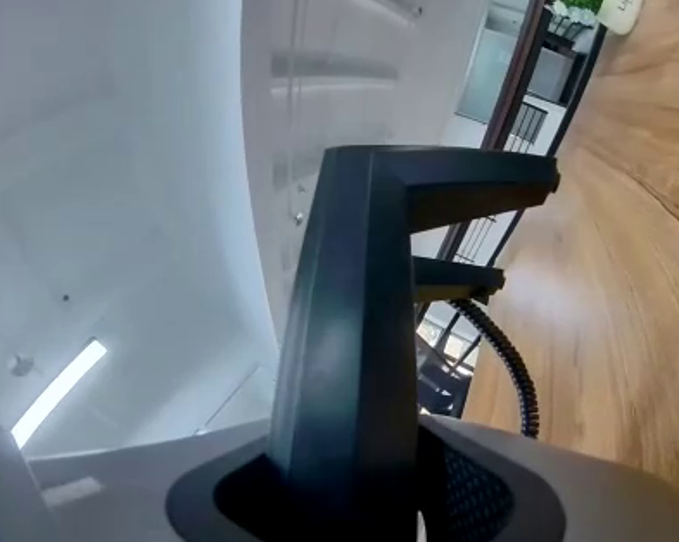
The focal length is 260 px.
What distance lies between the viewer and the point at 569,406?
0.656ft

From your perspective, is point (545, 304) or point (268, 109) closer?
point (545, 304)

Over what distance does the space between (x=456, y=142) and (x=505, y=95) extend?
19.040 ft

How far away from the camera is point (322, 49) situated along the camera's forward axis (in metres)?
3.13

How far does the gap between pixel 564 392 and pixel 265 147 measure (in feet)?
5.89

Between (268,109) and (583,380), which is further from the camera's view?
(268,109)

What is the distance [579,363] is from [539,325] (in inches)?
6.14

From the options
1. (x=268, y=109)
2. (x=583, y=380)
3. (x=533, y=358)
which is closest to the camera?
(x=583, y=380)

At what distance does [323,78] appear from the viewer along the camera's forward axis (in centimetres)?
347.4

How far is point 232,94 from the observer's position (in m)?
1.27

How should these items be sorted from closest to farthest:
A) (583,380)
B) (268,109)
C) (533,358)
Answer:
(583,380) < (533,358) < (268,109)

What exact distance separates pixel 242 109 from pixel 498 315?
155.1 cm

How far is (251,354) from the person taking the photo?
11.259 feet

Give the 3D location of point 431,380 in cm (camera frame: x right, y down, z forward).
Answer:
(51.1, 62.0, 133.1)

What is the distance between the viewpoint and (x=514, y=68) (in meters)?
0.63

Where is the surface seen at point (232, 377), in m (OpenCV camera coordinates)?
(-1.493, 1.436, 3.302)

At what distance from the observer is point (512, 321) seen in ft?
1.62

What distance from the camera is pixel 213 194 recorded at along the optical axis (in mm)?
1942

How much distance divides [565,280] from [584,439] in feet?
0.89

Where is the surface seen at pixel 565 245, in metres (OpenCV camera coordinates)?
(0.413, -0.052, 0.376)

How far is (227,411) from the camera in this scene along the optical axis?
10.009 feet

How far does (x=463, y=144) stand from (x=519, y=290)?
20.515ft
